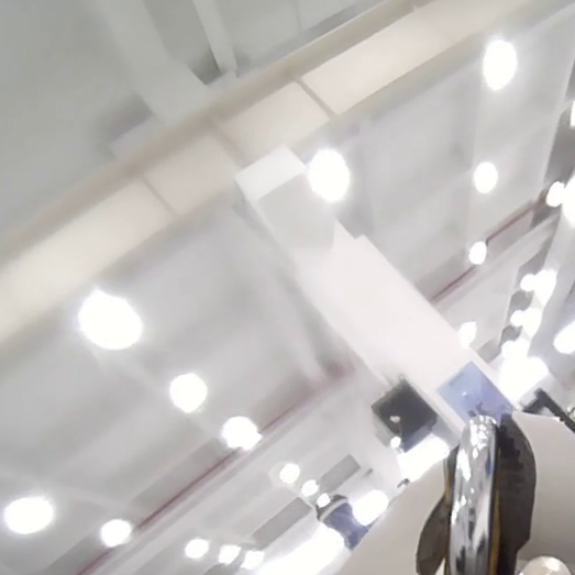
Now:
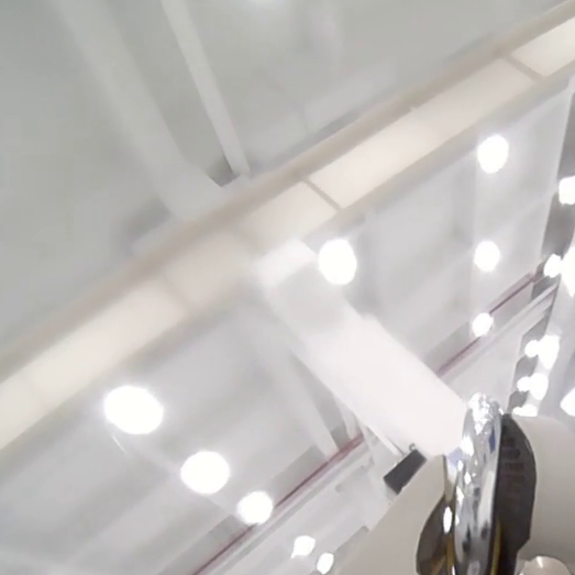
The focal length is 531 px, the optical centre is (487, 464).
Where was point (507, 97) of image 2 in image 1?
[518, 2]
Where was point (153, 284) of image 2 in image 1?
[133, 188]
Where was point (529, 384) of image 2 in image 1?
[522, 318]
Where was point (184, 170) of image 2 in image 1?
[166, 64]
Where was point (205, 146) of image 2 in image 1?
[189, 39]
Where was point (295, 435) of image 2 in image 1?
[281, 358]
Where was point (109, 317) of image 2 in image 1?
[87, 222]
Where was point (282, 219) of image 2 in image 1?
[271, 124]
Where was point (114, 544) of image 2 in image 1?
[97, 461]
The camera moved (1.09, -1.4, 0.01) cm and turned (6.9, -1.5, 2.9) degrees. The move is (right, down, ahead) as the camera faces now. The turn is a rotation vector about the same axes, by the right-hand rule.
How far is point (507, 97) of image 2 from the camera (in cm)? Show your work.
In image 1: (518, 2)
Lens distortion: too large to triangulate
Estimated depth ≈ 347.6 cm
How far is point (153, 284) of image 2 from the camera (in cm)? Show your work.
In image 1: (133, 188)
Lens distortion: too large to triangulate
Estimated depth ≈ 301.8 cm
